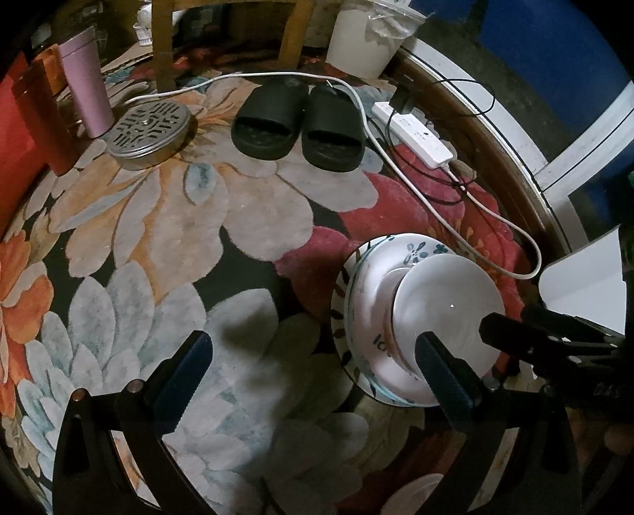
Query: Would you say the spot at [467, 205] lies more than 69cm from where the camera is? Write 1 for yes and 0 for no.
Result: 0
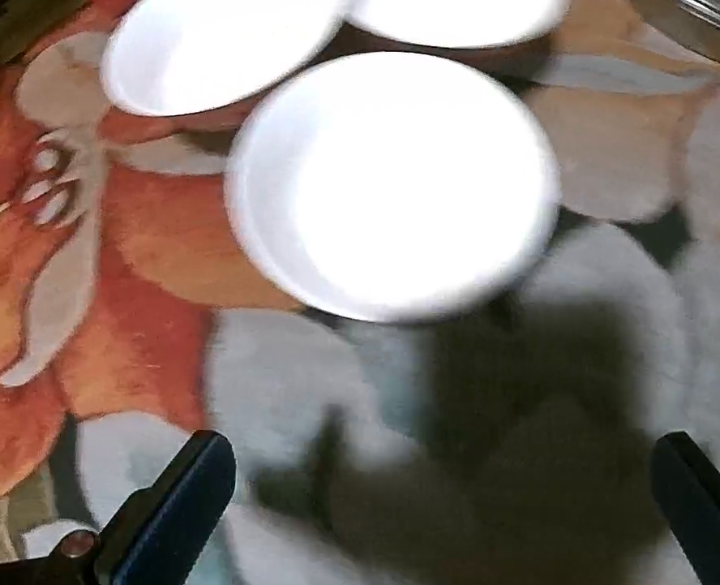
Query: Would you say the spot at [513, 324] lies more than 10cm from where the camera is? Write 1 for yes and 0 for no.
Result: 1
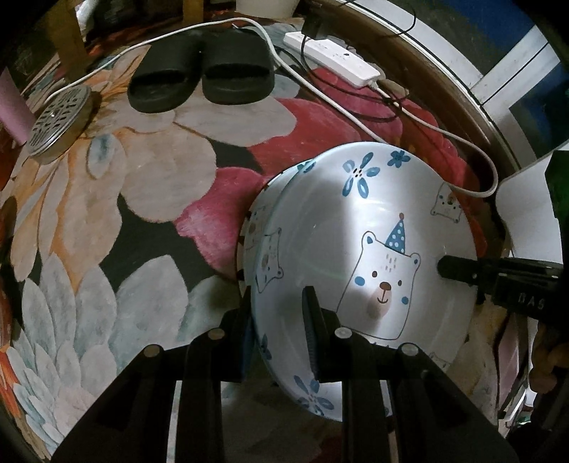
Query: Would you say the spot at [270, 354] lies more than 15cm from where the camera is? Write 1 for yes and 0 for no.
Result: 0
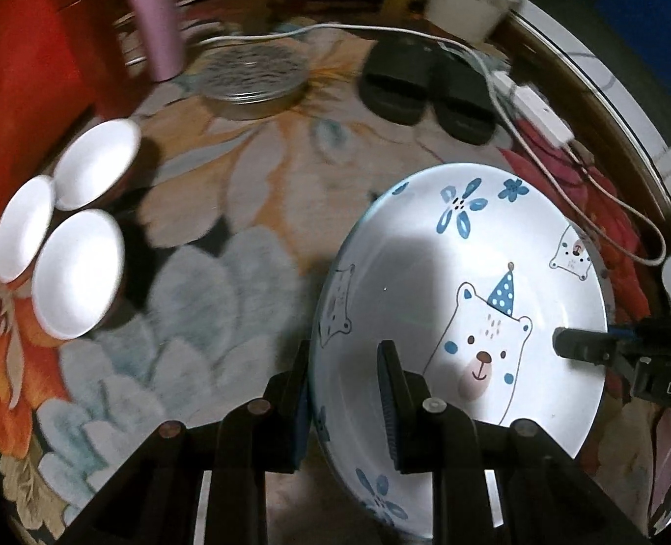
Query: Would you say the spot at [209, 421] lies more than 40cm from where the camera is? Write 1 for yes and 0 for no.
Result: 0
